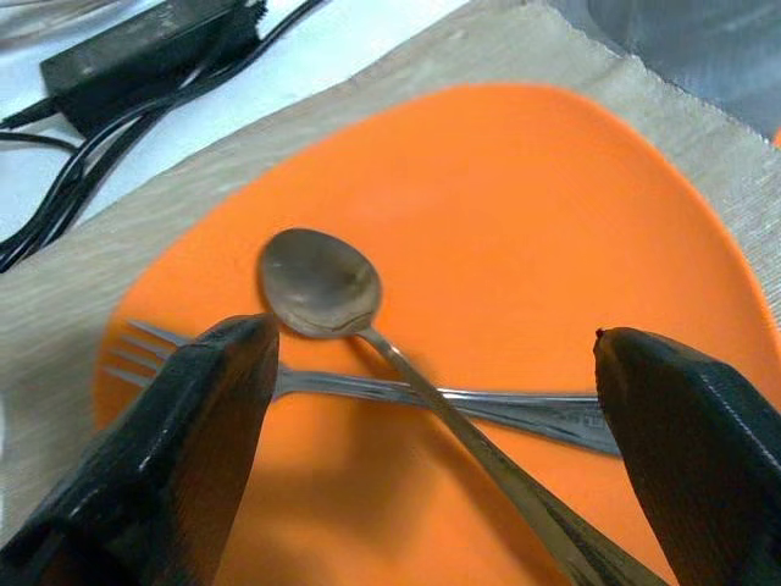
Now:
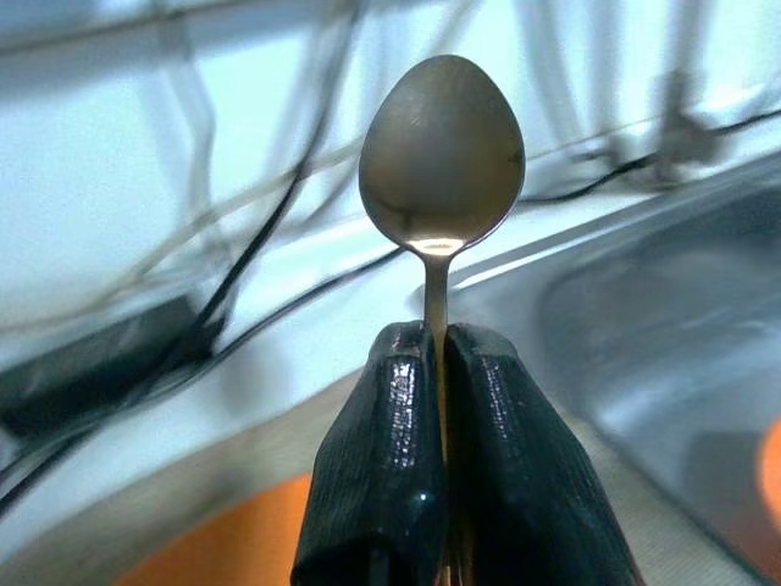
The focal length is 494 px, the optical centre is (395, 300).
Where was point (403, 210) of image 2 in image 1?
moved
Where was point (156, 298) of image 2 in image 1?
out of view
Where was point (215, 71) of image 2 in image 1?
out of view
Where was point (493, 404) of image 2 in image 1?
on the gripper
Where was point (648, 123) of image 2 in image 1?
out of view
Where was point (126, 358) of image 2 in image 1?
[174, 38]
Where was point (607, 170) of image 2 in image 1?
out of view
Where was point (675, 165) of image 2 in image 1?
out of view
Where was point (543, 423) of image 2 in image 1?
on the gripper
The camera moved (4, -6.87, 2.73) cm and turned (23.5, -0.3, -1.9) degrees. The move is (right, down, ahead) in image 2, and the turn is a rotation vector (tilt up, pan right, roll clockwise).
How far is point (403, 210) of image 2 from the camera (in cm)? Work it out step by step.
Match in image 1: it moved, so can't triangulate
Estimated depth ~ 12.5 cm
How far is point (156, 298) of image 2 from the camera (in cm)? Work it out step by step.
Match in image 1: out of view, so can't triangulate
Estimated depth ~ 33.2 cm
